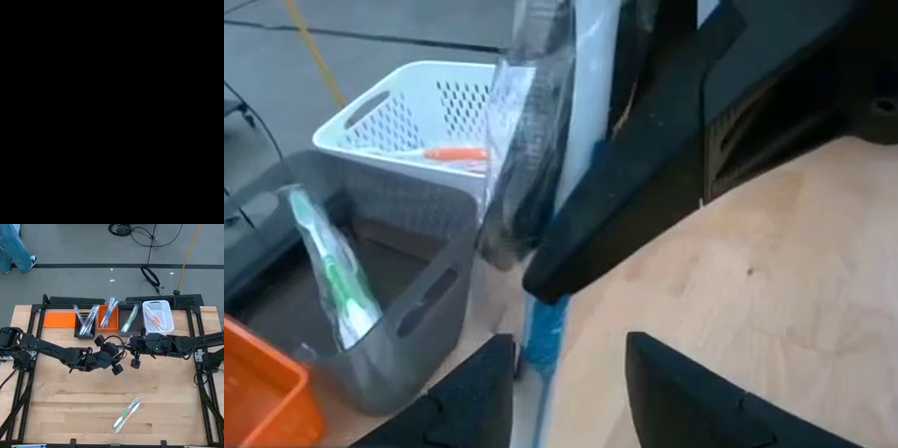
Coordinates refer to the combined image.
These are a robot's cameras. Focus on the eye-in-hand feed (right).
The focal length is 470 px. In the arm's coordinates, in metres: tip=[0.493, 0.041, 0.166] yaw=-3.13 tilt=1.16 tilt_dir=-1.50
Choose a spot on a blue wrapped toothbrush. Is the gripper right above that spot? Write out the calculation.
Blue wrapped toothbrush: at (540, 349)
Spot straight below the gripper: (565, 348)
Error right in the image ≈ -0.005 m
Error up in the image ≈ -0.010 m
Image right, in the arm's axes = (cos(yaw), sin(yaw)) = (cos(-3.13), sin(-3.13)) = (-1.000, -0.012)
Image up, in the arm's axes = (-sin(yaw), cos(yaw)) = (0.012, -1.000)
Move = error right × image right + error up × image up = -0.005 × (-1.000, -0.012) + (-0.010) × (0.012, -1.000) = (0.005, 0.010) m
New position = tip + move = (0.493, 0.041) + (0.005, 0.010) = (0.498, 0.051) m
Distance to move = √(0.005² + 0.010²) = 0.011 m
Lined up (within 0.02 m)? 0.011 < 0.02, so yes
